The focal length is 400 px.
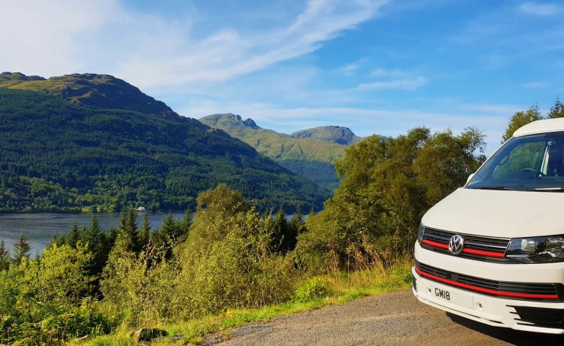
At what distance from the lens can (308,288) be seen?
843cm

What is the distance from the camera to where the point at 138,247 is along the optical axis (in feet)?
180

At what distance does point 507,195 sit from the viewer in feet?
15.9

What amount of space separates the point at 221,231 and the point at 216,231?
3191 mm

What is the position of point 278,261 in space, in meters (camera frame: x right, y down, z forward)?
(-0.08, 2.00, 9.07)

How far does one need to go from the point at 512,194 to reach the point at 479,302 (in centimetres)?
147

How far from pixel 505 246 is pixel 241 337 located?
3587 mm

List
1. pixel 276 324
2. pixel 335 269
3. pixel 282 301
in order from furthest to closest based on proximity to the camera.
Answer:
pixel 335 269 → pixel 282 301 → pixel 276 324

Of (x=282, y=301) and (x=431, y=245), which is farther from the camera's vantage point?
(x=282, y=301)

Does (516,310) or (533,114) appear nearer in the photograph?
(516,310)

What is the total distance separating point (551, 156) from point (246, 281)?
6.20m

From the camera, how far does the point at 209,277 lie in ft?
28.3

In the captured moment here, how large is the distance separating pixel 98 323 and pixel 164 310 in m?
1.64

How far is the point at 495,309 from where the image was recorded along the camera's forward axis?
160 inches

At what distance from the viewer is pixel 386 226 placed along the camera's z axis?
896 inches

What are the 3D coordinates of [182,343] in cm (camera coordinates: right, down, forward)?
(-137, 234, 550)

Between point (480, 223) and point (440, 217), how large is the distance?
0.62 metres

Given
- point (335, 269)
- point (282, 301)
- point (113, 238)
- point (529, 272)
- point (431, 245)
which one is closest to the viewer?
point (529, 272)

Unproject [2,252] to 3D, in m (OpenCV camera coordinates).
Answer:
(-41.41, 11.76, 59.38)

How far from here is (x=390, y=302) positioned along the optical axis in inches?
274

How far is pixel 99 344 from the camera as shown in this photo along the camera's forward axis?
5.62m

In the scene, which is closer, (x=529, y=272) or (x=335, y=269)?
(x=529, y=272)

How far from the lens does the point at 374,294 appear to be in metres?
7.86
